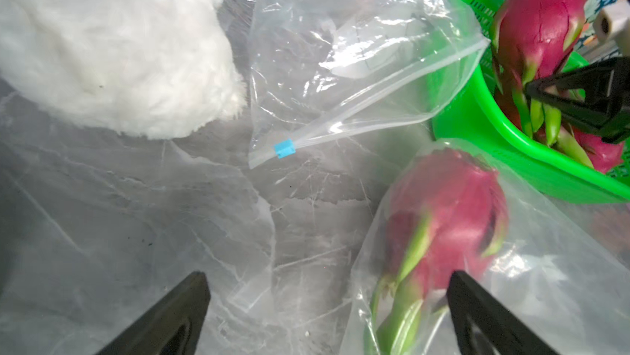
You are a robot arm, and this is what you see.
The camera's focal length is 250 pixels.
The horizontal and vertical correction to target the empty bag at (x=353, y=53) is 0.017 m to the right and 0.058 m up.
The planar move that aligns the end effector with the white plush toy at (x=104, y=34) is 0.106 m to the left and 0.078 m up.
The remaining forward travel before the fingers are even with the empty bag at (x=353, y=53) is 0.146 m.
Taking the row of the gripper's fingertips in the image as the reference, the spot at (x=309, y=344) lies below it.
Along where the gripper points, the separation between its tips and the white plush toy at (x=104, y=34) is 0.062 m.
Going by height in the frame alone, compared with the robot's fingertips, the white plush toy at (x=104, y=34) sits higher.
